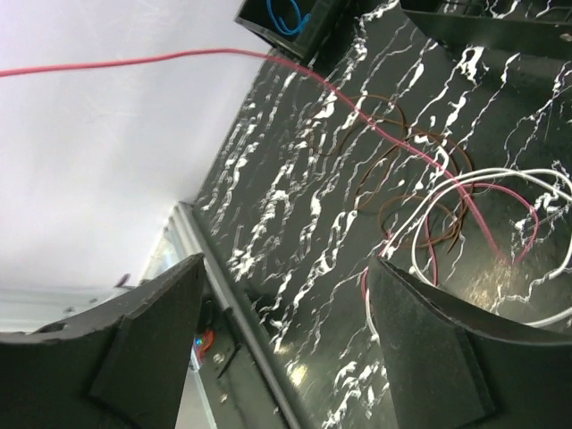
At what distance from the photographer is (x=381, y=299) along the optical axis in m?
0.126

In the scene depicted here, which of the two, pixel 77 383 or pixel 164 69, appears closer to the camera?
pixel 77 383

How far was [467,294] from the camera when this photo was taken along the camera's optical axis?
287mm

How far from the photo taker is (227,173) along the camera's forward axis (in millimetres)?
648

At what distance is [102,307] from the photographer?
3.57 inches

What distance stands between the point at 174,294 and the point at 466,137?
0.306 meters

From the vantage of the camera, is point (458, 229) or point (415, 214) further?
point (415, 214)

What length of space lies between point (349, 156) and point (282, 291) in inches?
7.55

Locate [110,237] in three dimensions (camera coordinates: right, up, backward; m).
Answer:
(-0.393, -0.042, -0.764)

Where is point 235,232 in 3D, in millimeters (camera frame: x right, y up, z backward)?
(-89, -24, -580)

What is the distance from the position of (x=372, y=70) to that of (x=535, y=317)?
320 mm

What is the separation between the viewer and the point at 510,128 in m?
0.291

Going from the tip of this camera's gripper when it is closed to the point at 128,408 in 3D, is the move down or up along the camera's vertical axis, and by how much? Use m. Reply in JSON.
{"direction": "down", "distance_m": 0.023}

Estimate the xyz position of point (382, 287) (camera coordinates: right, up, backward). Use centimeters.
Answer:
(3.3, -2.4, -12.3)

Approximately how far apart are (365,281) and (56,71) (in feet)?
1.927

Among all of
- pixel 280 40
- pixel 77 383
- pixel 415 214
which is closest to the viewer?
pixel 77 383

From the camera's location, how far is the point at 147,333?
8.7cm

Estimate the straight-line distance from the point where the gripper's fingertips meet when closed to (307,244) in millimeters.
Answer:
297

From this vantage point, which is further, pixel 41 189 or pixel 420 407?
pixel 41 189

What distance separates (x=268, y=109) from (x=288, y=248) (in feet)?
0.844

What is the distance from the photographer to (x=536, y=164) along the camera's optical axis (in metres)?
0.270

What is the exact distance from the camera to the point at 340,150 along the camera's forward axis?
438mm

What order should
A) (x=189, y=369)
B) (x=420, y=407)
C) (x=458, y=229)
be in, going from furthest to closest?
(x=189, y=369)
(x=458, y=229)
(x=420, y=407)

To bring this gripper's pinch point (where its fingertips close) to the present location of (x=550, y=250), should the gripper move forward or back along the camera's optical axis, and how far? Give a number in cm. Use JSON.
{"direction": "forward", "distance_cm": 10.2}

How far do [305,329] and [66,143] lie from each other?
54.4 cm

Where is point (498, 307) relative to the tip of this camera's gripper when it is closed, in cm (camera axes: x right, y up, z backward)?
(16.3, -5.0, -11.9)

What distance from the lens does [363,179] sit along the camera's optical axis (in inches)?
15.67
